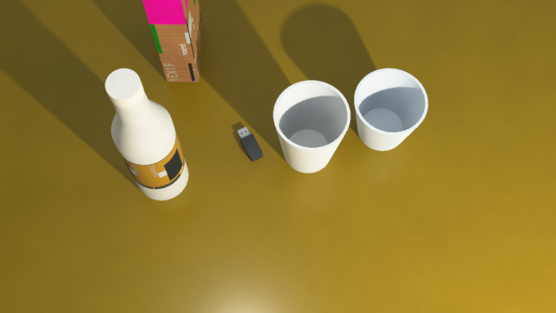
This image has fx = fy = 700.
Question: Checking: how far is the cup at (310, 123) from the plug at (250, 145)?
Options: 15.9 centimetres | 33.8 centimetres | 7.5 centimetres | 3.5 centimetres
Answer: 7.5 centimetres

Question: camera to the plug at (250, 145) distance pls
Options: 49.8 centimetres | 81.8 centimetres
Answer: 81.8 centimetres

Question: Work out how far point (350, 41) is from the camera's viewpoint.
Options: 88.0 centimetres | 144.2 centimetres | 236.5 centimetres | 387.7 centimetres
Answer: 88.0 centimetres

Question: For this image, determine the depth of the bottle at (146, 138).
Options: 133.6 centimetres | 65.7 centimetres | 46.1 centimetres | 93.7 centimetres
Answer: 65.7 centimetres

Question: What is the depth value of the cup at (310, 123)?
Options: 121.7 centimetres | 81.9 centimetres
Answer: 81.9 centimetres

